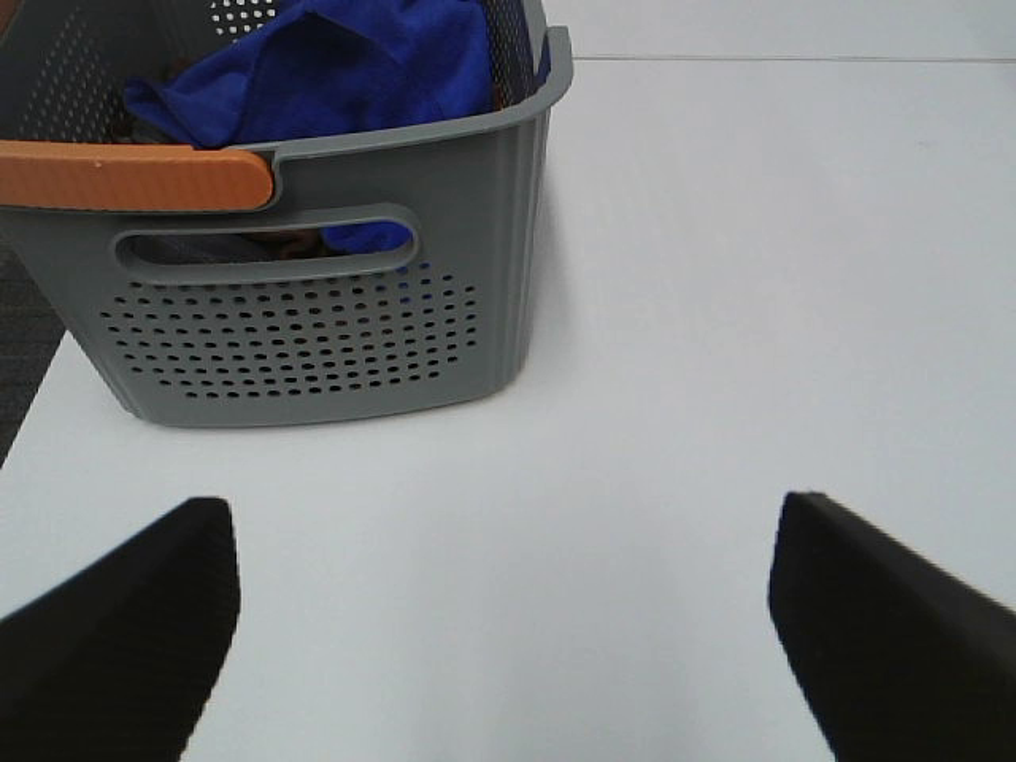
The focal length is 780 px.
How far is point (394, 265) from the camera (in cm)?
33.0
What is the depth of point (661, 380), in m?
0.457
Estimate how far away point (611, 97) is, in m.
0.658
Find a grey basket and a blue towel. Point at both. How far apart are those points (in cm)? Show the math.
Grey basket: pixel (319, 334), depth ≈ 36.4 cm
Blue towel: pixel (342, 65), depth ≈ 46.4 cm
Offset in the image plane ≈ 16.0 cm
Depth offset = 46.4 - 36.4 = 10.0 cm
Total distance = √(offset in the image plane² + depth offset²) = √(16.0² + 10.0²) = 18.9 cm
